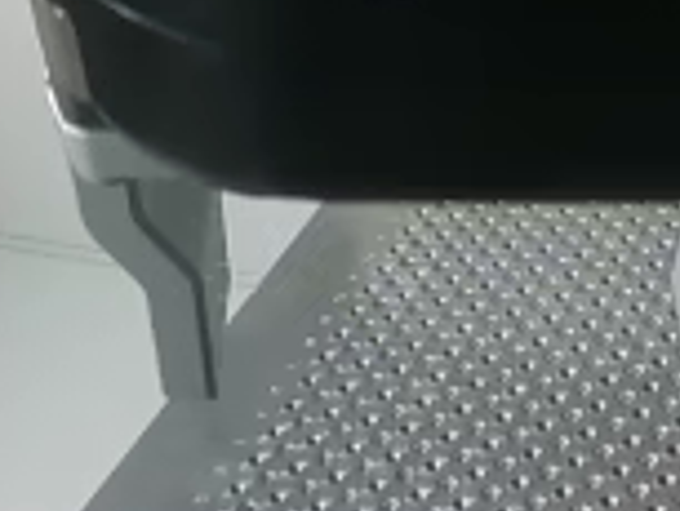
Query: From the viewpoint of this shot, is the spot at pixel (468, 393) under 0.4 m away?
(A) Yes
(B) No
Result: B
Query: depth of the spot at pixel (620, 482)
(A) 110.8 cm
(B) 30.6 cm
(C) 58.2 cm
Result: C
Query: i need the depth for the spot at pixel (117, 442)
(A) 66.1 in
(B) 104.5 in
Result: A
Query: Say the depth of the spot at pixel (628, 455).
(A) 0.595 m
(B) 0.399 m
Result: A
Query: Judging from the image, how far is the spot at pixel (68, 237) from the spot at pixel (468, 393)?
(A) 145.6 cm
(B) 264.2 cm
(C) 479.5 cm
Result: A
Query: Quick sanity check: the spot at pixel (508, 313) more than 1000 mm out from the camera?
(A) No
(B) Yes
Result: A
